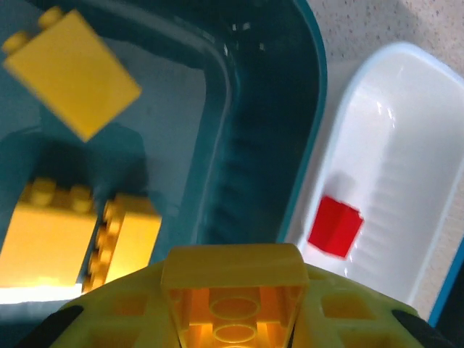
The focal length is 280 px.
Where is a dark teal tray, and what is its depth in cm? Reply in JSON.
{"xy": [214, 141], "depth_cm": 18.3}
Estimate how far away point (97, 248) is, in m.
0.16
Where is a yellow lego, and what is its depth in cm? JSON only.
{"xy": [67, 65], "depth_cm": 10.9}
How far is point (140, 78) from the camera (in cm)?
15.1
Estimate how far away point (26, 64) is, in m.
0.10
